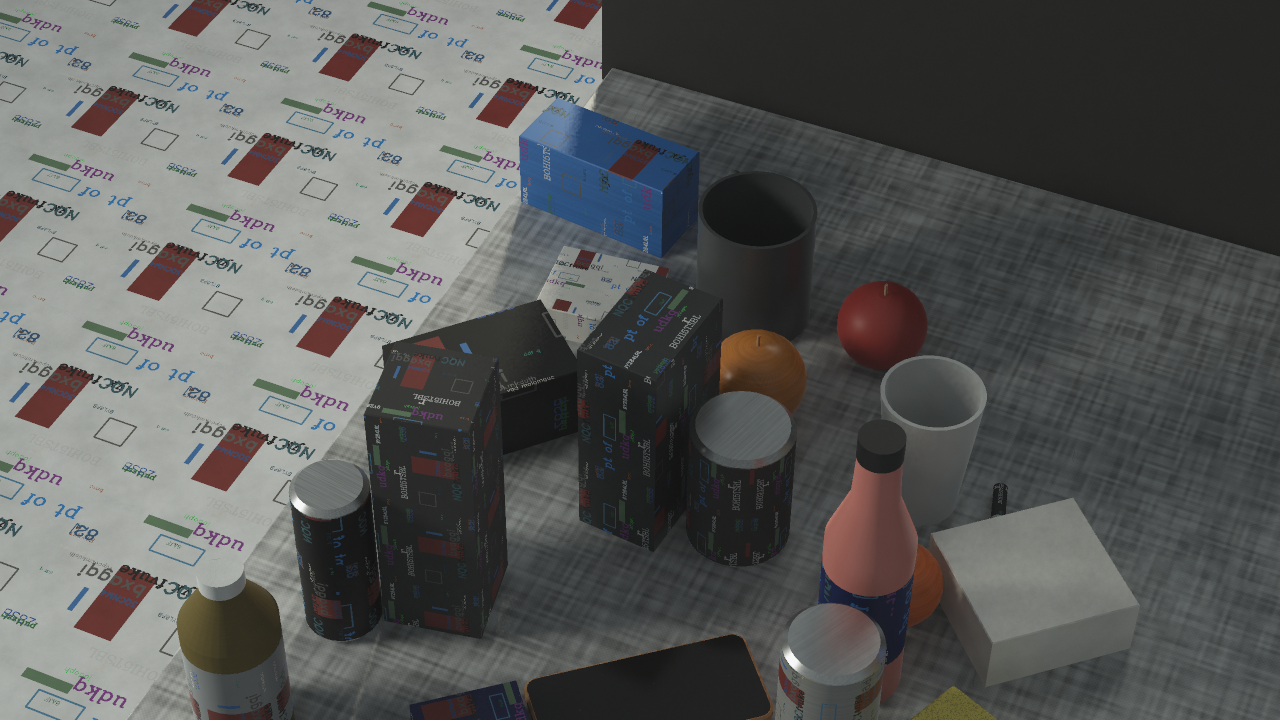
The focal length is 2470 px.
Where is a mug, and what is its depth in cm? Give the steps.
Location: (758, 272)
Edges: (753, 328), (758, 171)
Apparent size = sqrt((758 - 753)^2 + (328 - 171)^2) = 157 px
Actual size ≈ 12.2 cm
Depth = focal length * actual size / apparent size = 2470 * 12.2 / 157 = 191.9 cm
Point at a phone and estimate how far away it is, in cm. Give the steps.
Location: (658, 686)
Edges: (541, 676), (760, 676)
Apparent size = 760 - 541 = 219 px
Actual size ≈ 14.8 cm
Depth = focal length * actual size / apparent size = 2470 * 14.8 / 219 = 166.9 cm
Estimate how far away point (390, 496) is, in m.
1.614
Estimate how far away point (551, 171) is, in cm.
198.2
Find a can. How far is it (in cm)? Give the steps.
Location: (336, 549)
Edges: (297, 555), (375, 545)
Apparent size = sqrt((375 - 297)^2 + (555 - 545)^2) = 79 px
Actual size ≈ 5.2 cm
Depth = focal length * actual size / apparent size = 2470 * 5.2 / 79 = 162.6 cm
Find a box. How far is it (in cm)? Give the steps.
Location: (1032, 592)
Edges: (945, 613), (1115, 568)
Apparent size = sqrt((1115 - 945)^2 + (613 - 568)^2) = 176 px
Actual size ≈ 12.0 cm
Depth = focal length * actual size / apparent size = 2470 * 12.0 / 176 = 168.4 cm
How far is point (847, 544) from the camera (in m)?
1.560
